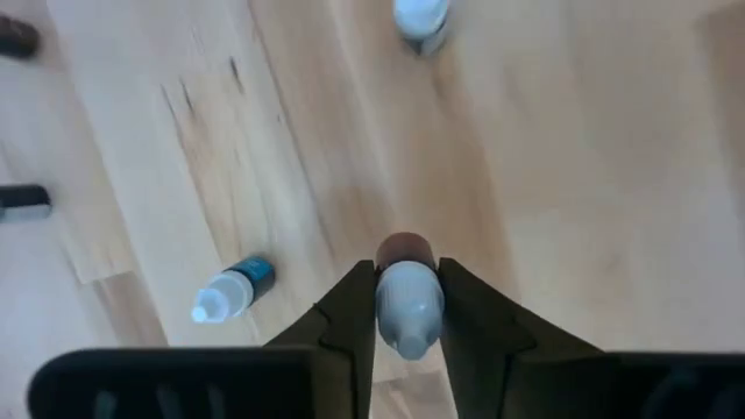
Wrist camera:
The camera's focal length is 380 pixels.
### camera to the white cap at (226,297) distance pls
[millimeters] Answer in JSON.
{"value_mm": 141}

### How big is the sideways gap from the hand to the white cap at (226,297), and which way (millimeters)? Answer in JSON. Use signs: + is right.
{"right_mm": -66}

